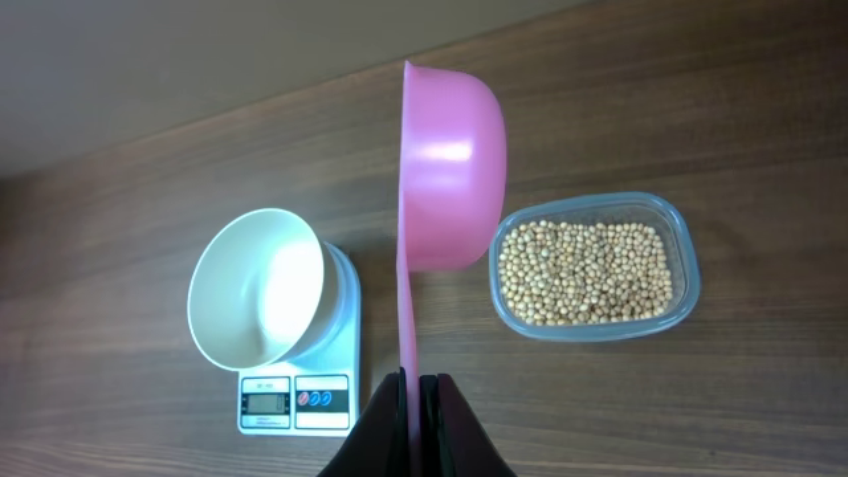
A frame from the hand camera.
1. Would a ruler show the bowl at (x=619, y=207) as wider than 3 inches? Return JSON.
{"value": true}
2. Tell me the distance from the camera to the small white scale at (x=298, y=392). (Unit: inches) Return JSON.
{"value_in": 18.4}
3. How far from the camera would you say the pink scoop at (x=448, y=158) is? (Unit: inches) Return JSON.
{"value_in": 4.1}
